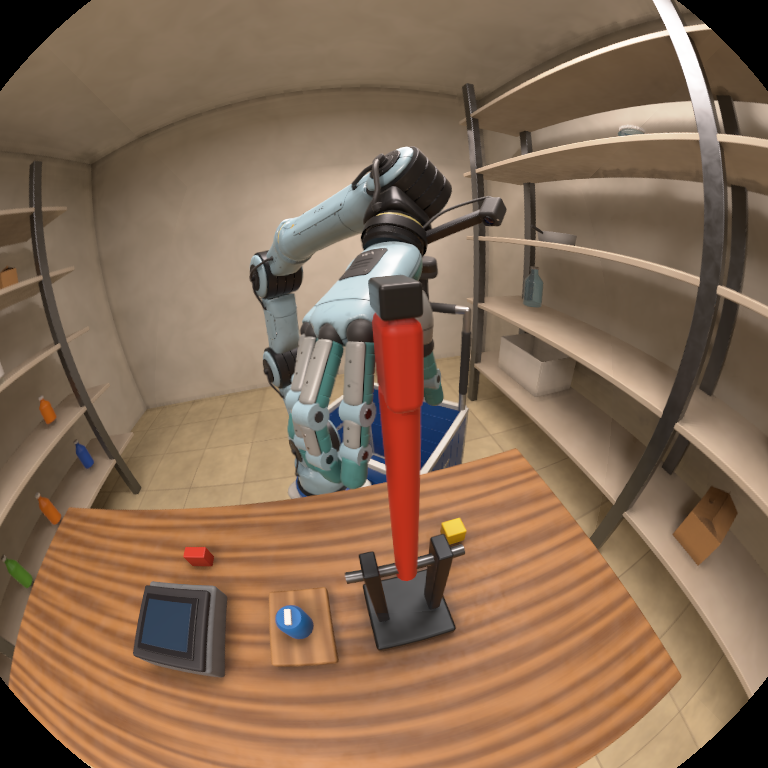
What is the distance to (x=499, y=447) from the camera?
1914mm

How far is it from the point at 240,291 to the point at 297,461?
7.466 ft

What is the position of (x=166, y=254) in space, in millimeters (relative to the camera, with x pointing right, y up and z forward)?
(-2101, 1251, 2065)

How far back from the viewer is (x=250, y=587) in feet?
1.51

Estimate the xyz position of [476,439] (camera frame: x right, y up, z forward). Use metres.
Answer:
(0.672, -0.403, 2.016)

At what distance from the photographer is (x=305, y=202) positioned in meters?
2.21

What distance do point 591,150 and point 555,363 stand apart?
4.286ft

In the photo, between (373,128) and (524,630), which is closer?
(524,630)

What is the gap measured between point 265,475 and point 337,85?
3.39m

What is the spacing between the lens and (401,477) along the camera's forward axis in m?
0.21

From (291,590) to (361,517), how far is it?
0.790 feet

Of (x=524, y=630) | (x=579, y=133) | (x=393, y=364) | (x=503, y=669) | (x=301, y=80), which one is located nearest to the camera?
(x=393, y=364)

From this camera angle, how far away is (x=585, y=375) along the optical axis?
6.013 ft

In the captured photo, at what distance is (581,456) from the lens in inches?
49.27

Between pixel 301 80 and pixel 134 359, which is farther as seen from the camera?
pixel 134 359

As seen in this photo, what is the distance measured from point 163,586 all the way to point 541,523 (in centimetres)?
84.6

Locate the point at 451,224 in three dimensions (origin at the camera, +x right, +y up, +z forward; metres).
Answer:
(0.062, 0.147, 0.236)

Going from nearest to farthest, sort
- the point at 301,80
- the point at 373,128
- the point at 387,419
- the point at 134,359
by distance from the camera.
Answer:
the point at 387,419 < the point at 301,80 < the point at 373,128 < the point at 134,359

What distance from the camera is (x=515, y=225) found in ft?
7.32

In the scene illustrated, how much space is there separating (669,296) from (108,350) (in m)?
4.59

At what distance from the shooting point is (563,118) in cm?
105.7

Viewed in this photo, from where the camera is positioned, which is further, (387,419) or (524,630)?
(524,630)

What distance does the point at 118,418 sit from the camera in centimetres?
212.9
